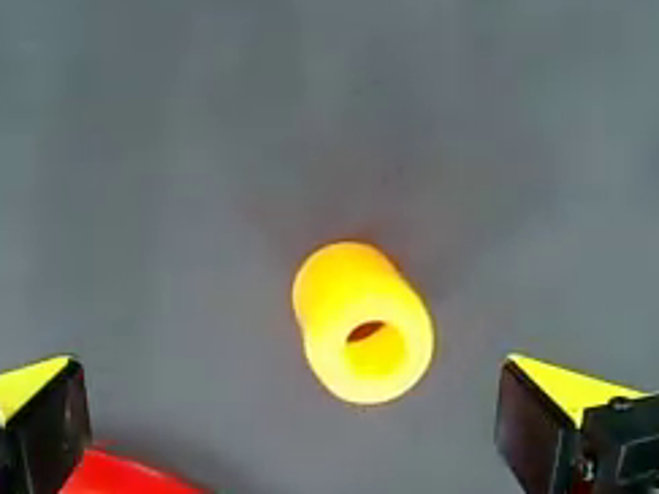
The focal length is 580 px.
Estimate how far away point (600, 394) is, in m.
0.085
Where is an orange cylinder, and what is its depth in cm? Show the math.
Pixel: (364, 321)
Edges: (311, 359), (408, 286)
Size in pixels = √((408 − 311)² + (359 − 286)²) = 121 px
Real size ≈ 2.7 cm
Depth = focal length × real size / size in pixels = 580 × 2.7 / 121 = 12.9 cm
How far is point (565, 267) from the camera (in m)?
0.167
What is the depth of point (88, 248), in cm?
16.2
